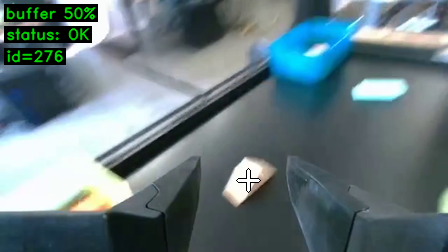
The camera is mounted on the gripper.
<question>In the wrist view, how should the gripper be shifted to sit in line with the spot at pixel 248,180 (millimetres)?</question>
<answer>16mm to the right, 97mm down</answer>
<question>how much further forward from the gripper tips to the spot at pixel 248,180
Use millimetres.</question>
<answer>138mm</answer>
